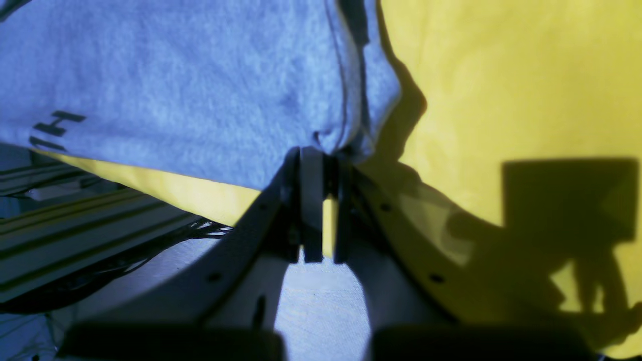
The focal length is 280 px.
Q1. quick q: the point at (604, 156) farther from cam than the point at (447, 288)? Reply YES or NO.
A1. YES

Q2. How far apart, point to point, are the point at (412, 245) and the point at (634, 132)? (Unit: inches) Round it.
A2. It's about 4 inches.

Q3. Along the viewing direction, how far away is the point at (634, 132)? (Unit: inches) Round it.
A3. Approximately 4 inches.

Q4. In this picture, how far from the camera is the point at (412, 245)? (Unit: inches) Round it.
A4. That's 3 inches.

Q5. Which one is less deep in the scene, the point at (625, 184) or the point at (404, 268)?
A5. Looks like the point at (404, 268).

Q6. Determine whether the point at (99, 218) is located at a distance greater than 6 inches from the camera. Reply YES or NO.
A6. YES

Q7. Between the point at (404, 268) and the point at (99, 218), what's the distance? (Unit: inches) Round it.
A7. My estimate is 15 inches.

